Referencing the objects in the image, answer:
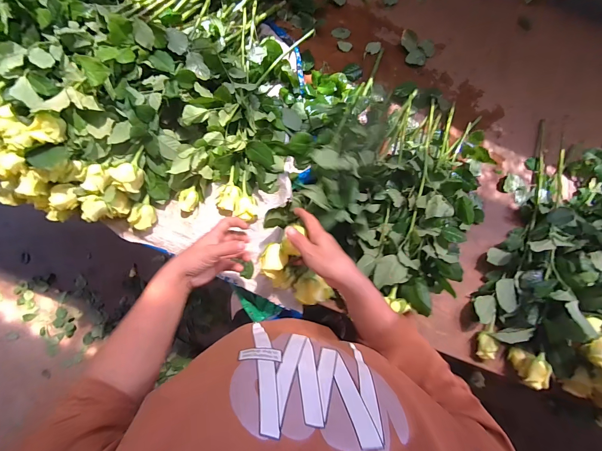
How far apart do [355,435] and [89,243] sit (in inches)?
57.25

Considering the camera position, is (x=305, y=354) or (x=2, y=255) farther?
(x=2, y=255)

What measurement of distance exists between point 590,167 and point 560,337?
373 mm

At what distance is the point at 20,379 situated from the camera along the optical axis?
1.203 metres

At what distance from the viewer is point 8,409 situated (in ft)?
3.798

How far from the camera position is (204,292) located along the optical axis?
1.319 metres

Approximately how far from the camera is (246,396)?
0.234 meters

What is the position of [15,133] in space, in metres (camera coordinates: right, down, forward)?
(-0.433, -0.139, 0.448)

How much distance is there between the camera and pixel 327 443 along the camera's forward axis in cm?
22.8

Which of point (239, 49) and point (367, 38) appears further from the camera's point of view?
point (367, 38)

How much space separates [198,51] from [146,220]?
316 mm

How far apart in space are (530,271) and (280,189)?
1.635 feet

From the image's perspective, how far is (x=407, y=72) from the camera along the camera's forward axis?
67.7 cm

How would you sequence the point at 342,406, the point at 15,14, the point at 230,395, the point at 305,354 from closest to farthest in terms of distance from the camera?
the point at 230,395 < the point at 342,406 < the point at 305,354 < the point at 15,14

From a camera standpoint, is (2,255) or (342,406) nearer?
(342,406)

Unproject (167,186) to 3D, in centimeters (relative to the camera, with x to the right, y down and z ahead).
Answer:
(-24.5, -7.1, 54.3)

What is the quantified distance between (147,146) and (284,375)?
0.430 metres

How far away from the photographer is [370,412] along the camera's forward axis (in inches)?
10.12

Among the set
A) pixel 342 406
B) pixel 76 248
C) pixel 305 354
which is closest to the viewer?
pixel 342 406

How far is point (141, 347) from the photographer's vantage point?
1.167 feet

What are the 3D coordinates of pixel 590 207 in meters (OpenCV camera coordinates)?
(0.574, -0.035, 0.583)

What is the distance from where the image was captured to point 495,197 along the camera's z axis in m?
0.619
